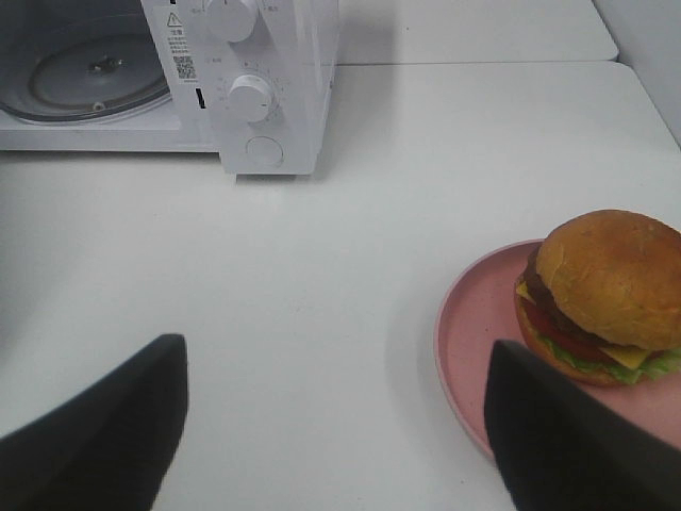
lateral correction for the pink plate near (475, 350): Right
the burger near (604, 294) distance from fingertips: 25.1 centimeters
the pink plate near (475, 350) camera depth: 38.7 centimeters
